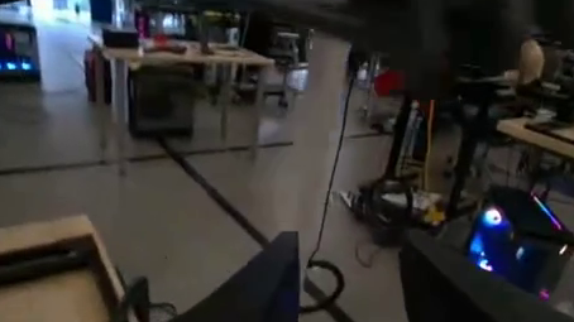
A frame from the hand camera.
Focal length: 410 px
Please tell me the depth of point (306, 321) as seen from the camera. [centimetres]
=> Approximately 174 cm
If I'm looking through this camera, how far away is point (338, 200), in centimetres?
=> Approximately 282 cm
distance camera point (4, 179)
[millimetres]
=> Approximately 2487 mm
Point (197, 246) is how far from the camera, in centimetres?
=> Approximately 215 cm
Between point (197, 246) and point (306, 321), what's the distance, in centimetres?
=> Approximately 73 cm
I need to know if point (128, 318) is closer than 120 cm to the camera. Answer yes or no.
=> Yes
